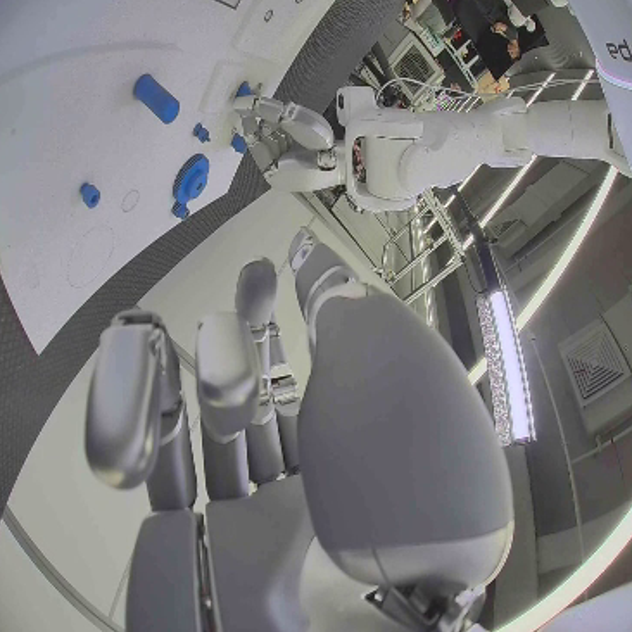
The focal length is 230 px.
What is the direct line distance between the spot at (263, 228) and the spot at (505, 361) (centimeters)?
I get 117.1 centimeters.
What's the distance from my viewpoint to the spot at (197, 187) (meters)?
Roughly 0.285 meters from the viewpoint.
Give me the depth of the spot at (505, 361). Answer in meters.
Looks like 0.491 meters.
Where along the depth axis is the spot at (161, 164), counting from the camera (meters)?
0.212 meters from the camera.
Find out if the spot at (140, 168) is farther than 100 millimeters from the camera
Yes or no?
yes
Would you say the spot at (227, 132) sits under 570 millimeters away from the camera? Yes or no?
yes
